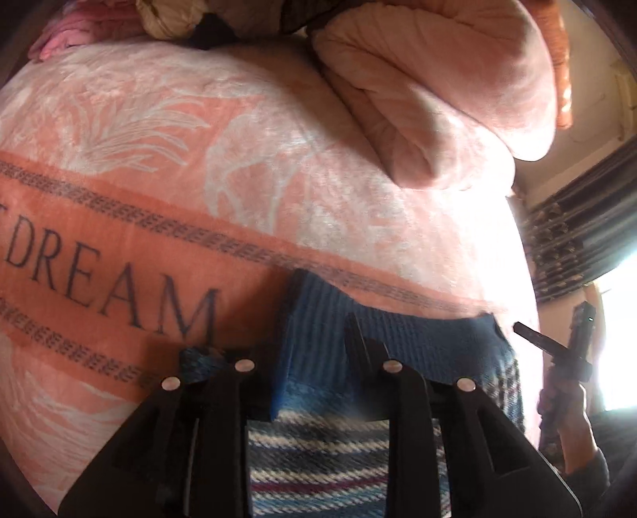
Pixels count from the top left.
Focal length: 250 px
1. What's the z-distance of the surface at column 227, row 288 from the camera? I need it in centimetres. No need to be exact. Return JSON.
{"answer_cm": 16}
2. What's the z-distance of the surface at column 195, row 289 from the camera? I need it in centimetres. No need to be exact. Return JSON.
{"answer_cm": 15}
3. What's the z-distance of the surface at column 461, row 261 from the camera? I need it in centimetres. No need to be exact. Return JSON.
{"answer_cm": 36}
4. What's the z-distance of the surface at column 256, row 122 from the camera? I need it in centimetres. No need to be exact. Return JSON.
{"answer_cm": 24}
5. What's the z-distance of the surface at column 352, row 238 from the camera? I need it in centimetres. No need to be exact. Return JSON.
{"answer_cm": 24}
